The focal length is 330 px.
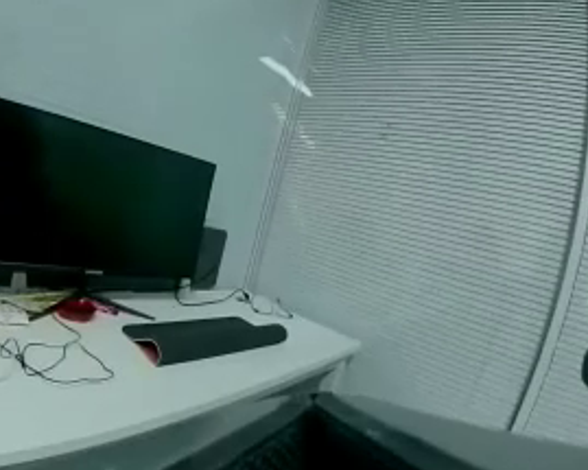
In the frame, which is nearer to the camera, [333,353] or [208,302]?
[333,353]

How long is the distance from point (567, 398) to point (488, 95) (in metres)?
1.027

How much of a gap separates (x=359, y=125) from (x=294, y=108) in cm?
34.7

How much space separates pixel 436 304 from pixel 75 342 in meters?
1.029

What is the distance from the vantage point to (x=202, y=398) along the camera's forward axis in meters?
0.565

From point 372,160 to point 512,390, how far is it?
3.054 feet

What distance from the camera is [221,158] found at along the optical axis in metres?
1.248

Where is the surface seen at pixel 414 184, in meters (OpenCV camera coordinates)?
(0.422, -0.177, 1.106)

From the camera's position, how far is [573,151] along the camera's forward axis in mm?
807

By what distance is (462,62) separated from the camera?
3.340ft

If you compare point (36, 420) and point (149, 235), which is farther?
point (149, 235)

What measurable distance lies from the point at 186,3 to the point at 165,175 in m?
0.623

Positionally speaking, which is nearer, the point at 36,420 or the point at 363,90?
the point at 36,420

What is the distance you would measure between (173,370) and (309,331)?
0.540 meters

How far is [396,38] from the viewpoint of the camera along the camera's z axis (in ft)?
3.841

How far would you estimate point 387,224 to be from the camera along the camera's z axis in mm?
1151

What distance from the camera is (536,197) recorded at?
871mm

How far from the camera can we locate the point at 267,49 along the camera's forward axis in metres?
1.266

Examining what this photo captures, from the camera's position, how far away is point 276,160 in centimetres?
144.7

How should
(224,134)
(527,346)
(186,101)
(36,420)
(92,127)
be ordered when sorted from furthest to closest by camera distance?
1. (224,134)
2. (186,101)
3. (527,346)
4. (92,127)
5. (36,420)

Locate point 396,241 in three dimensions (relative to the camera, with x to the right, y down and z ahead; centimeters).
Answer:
(36.2, 2.4, 112.6)

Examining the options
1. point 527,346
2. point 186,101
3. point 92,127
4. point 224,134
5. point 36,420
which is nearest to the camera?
point 36,420

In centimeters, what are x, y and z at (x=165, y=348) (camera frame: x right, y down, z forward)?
(-26.9, 23.7, 64.4)
